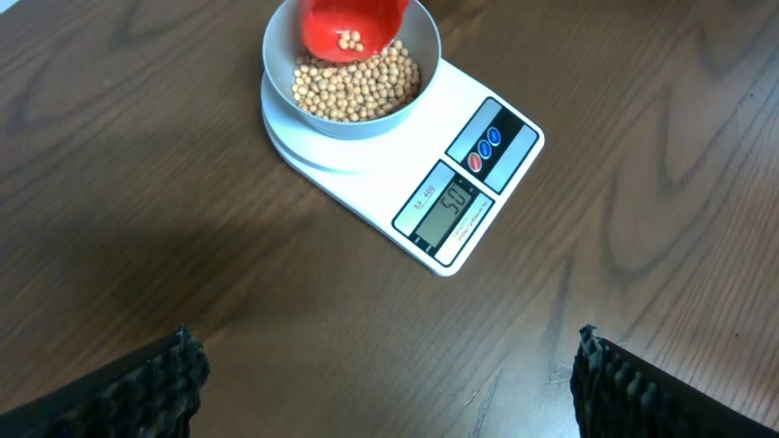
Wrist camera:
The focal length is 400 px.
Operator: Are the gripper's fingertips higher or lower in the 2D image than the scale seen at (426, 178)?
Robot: lower
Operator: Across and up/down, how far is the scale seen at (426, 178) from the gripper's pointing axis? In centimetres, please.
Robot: right by 2.7 cm; down by 3.5 cm
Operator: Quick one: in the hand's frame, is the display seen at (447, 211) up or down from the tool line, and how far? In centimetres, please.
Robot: down by 5.7 cm
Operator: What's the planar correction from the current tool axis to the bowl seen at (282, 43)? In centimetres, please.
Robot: left by 7.8 cm; up by 6.2 cm
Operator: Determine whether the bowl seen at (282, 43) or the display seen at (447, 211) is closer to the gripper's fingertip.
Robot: the display
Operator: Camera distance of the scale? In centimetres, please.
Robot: about 30.9 cm
